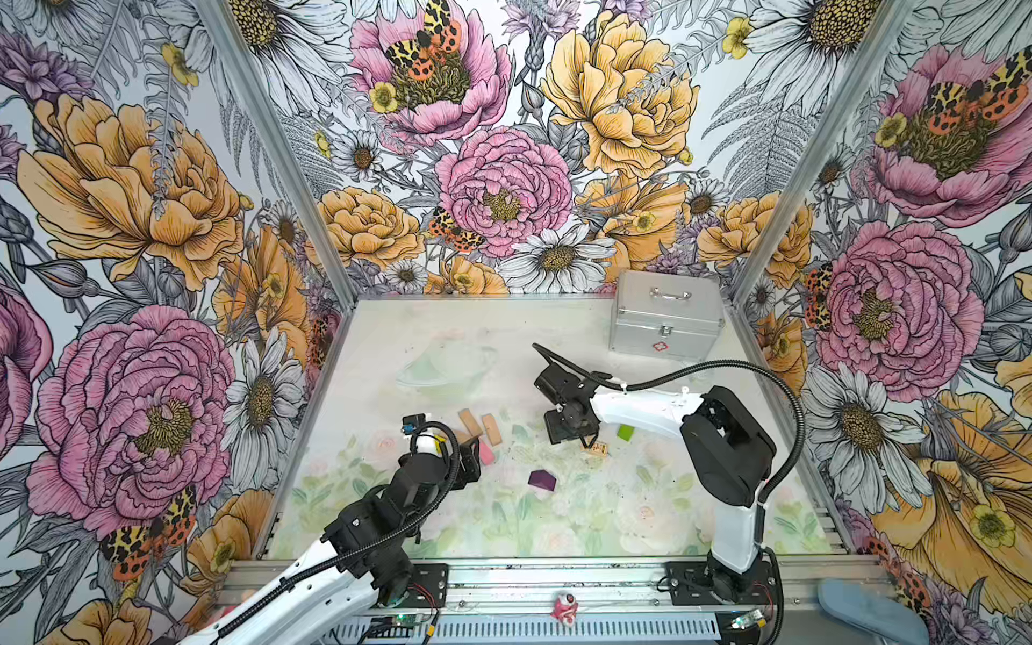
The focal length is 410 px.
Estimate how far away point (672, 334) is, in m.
1.01
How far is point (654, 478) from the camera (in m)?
0.90
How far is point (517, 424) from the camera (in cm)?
95.8
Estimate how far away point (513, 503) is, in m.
0.85
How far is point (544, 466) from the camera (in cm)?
91.1
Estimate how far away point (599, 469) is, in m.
0.91
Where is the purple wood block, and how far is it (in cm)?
(543, 479), 88.3 cm
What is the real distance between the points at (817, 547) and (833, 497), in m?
0.16
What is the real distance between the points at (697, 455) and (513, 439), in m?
0.50
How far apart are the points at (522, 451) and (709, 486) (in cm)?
46.9
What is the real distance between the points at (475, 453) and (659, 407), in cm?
35.3
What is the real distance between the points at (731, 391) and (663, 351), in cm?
57.7
